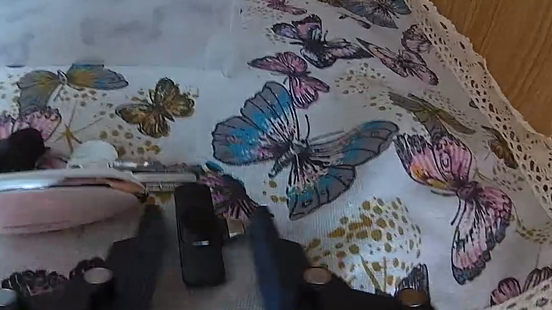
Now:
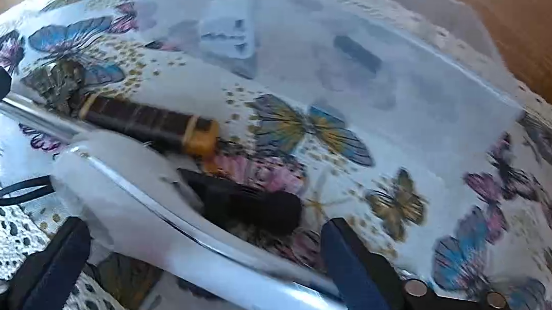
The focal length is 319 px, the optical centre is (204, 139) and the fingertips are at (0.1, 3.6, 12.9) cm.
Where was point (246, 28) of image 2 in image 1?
[20, 27]
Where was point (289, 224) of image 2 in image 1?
[33, 156]
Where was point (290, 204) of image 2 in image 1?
[27, 137]
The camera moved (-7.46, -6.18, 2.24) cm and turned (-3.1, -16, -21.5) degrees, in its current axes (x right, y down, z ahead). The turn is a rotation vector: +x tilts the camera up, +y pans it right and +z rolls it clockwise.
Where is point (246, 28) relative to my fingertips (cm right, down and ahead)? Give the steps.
In image 1: (20, 27)
Lens distortion: too large to triangulate
Depth ≈ 17.7 cm
Right of the camera ≈ 2.4 cm
Down from the camera ≈ -6.5 cm
Offset = (right, down, depth) - fingertips = (2.4, -6.5, 17.7) - (0.1, 3.6, 12.9) = (2.3, -10.1, 4.8) cm
Is that point where the fingertips would close? no
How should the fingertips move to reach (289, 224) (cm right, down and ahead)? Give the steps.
In image 1: (33, 156)
Lens distortion: too large to triangulate
Depth ≈ 12.8 cm
Right of the camera ≈ 3.6 cm
Down from the camera ≈ 3.6 cm
Offset = (right, down, depth) - fingertips = (3.6, 3.6, 12.8) - (0.1, 3.6, 12.9) = (3.5, 0.0, -0.1) cm
Is that point where the fingertips would close? maybe
